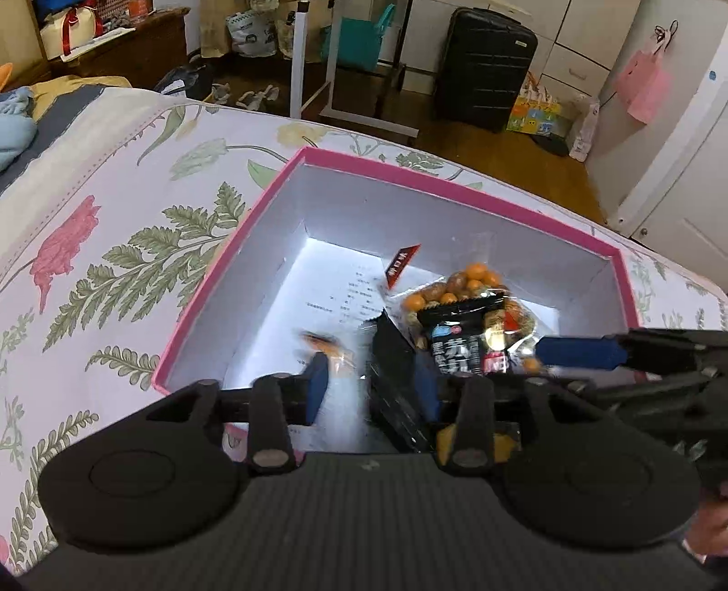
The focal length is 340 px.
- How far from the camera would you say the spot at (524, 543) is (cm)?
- about 3.6 centimetres
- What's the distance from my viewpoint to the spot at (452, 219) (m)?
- about 0.272 metres
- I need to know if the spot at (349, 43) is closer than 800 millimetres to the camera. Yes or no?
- no
